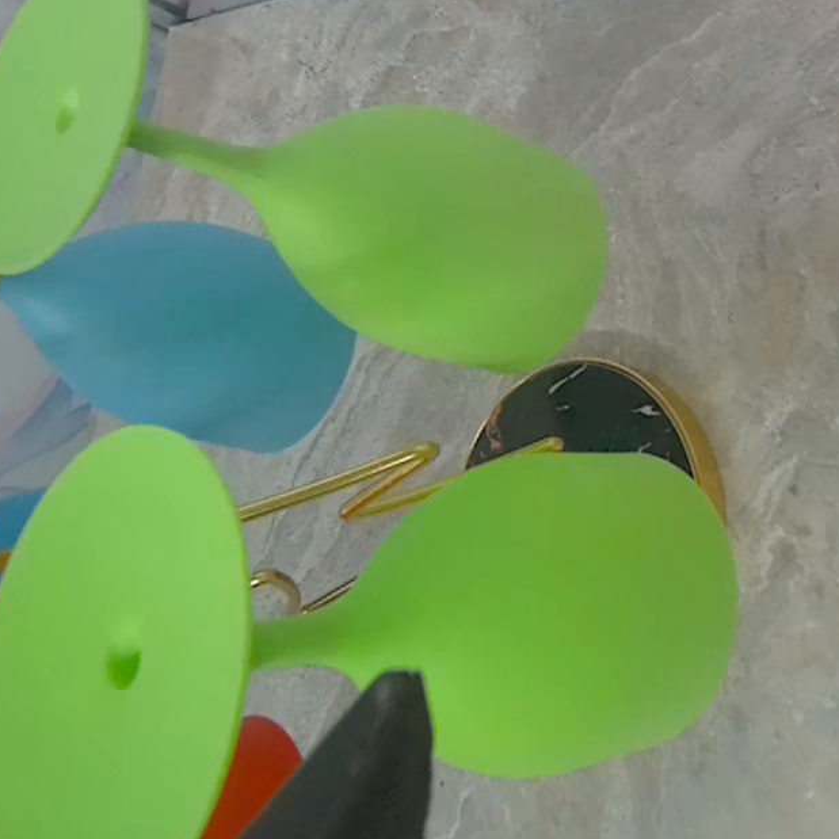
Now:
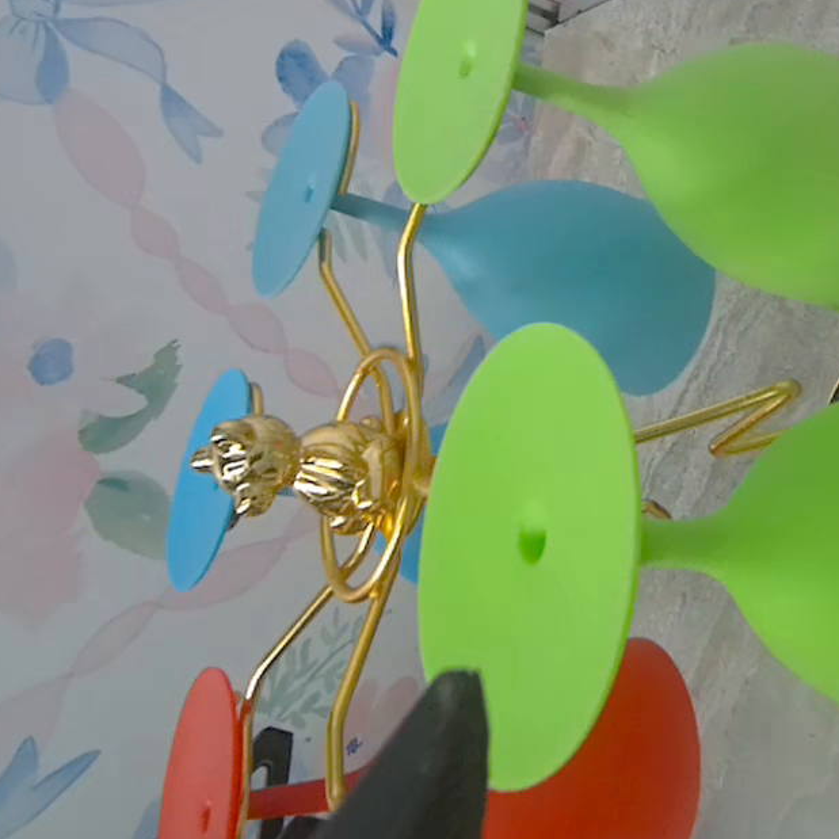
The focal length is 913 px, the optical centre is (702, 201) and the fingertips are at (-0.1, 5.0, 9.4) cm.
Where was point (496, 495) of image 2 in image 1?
[79, 616]
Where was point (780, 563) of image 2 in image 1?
[407, 647]
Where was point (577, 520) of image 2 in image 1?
[178, 636]
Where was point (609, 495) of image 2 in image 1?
[216, 608]
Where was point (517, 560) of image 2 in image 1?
[103, 685]
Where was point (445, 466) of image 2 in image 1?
[13, 579]
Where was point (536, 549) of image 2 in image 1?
[127, 671]
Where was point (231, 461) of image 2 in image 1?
out of view
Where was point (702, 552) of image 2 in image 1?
[323, 645]
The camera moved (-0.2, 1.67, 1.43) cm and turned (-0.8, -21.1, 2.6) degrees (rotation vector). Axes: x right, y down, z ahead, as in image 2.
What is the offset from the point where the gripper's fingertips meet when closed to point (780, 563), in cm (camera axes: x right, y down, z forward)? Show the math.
Match in image 1: (407, 647)
Lens distortion: small, but non-square pixels can throw off triangulation
Depth: about 20.0 cm
Right of the camera: about 1.7 cm
Down from the camera: about 7.4 cm
From the fingertips = (right, down, depth) - fingertips = (1.7, 7.4, 20.0) - (-0.1, 5.0, 9.4) = (1.8, 2.4, 10.6) cm
Between the fingers? no
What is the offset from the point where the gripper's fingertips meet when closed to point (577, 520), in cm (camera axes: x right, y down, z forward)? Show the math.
Match in image 1: (178, 636)
Lens distortion: small
With the camera's turn undone = (178, 636) rotated by (0.8, 21.1, -2.6) degrees = (580, 583)
Disparity in y = 583 - 520 = 63 px
Pixels from centre = 583 - 201 = 382 px
Depth = (focal length * move down - pixels from centre * move ahead) / disparity = (913 * 1.67 - 382 * 1.43) / 63 = (1524.71 - 546.26) / 63 = 978.45 / 63 = 15.5 cm
Right of the camera: about -2.1 cm
Down from the camera: about 5.1 cm
From the fingertips = (right, down, depth) - fingertips = (-2.1, 5.1, 15.5) - (-0.1, 5.0, 9.4) = (-2.0, 0.1, 6.1) cm
Between the fingers? no
